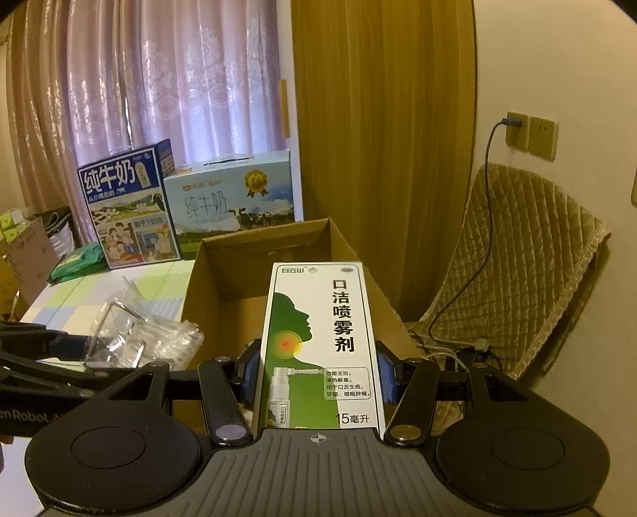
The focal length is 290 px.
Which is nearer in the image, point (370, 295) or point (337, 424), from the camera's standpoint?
point (337, 424)

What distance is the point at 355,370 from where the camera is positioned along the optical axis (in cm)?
11.8

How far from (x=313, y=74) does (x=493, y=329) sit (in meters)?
0.747

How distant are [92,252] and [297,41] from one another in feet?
2.406

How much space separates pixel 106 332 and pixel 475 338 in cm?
79.3

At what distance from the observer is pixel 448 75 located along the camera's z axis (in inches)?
24.01

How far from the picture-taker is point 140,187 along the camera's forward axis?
54.7cm

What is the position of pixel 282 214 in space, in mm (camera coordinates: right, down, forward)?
(-73, -128, 620)

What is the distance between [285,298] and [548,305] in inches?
21.91

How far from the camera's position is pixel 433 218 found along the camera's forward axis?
33.29 inches

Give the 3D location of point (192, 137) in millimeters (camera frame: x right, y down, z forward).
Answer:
(-645, -715, 1338)

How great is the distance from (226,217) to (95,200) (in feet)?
1.094

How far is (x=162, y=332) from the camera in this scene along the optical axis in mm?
166

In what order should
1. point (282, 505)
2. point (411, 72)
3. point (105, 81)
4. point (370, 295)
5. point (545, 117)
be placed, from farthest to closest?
1. point (105, 81)
2. point (411, 72)
3. point (545, 117)
4. point (370, 295)
5. point (282, 505)

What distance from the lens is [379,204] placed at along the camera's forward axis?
794 millimetres

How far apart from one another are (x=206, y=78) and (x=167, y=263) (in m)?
1.104

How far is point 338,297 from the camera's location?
0.148 metres

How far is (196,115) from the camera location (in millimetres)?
1278

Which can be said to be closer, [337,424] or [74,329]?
[337,424]

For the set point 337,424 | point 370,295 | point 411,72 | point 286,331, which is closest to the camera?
point 337,424

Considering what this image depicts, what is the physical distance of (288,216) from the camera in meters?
0.623

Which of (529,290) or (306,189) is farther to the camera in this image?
(306,189)

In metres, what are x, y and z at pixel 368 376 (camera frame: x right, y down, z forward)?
(0.021, 0.041, 0.116)
